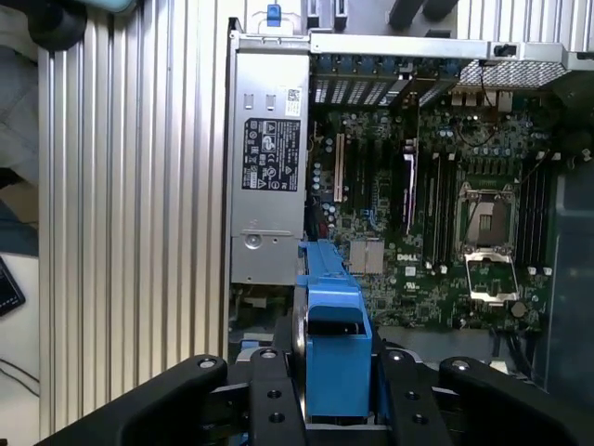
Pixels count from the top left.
> What's the distance between the blue carrier at column 333, row 324 and the spot at column 113, row 229?
A) 464 millimetres B) 235 millimetres C) 60 millimetres D) 119 millimetres
A
> Distance from camera: which is greater, the spot at column 7, row 274 or the blue carrier at column 333, row 324?
A) the blue carrier at column 333, row 324 B) the spot at column 7, row 274
B
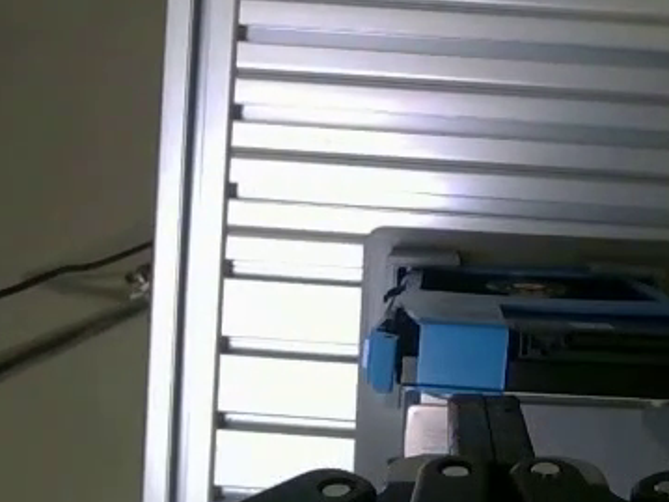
> What's the distance between the disk at column 582, row 351 and the spot at column 161, row 387?
A) 481 millimetres B) 247 millimetres
B
> Distance from camera: which is greater, the disk at column 582, row 351 or the spot at column 161, row 387?
A) the spot at column 161, row 387 B) the disk at column 582, row 351
A
